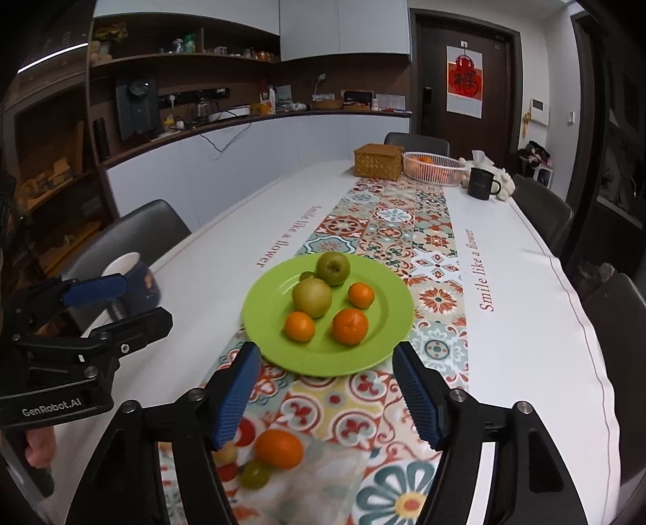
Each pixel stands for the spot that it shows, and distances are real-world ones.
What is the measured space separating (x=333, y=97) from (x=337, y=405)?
7.456 ft

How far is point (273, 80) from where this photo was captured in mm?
1757

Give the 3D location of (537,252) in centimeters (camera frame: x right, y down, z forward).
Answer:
(50.8, -6.2, 43.9)

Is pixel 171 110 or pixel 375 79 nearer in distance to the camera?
pixel 171 110

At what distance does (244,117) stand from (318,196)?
100.0cm

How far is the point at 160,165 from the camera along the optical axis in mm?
803

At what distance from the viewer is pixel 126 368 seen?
9.62 inches

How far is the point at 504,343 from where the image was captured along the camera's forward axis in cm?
26.4

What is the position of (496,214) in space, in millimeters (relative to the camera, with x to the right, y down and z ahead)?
(504, -190, 599)

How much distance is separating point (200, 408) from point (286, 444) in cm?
12.8

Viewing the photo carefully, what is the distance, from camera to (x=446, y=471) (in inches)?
1.75

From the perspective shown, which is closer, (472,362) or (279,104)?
(472,362)

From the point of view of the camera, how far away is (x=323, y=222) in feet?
1.766

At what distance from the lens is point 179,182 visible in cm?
93.1

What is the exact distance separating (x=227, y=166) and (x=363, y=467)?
140.3cm

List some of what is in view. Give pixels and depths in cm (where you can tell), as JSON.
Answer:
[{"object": "green plate", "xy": [388, 343]}, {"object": "orange", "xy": [280, 448], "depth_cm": 15.9}, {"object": "dark blue mug", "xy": [139, 283], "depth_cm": 29.7}]

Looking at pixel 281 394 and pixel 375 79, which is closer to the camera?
pixel 281 394

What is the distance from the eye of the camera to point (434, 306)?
328 mm
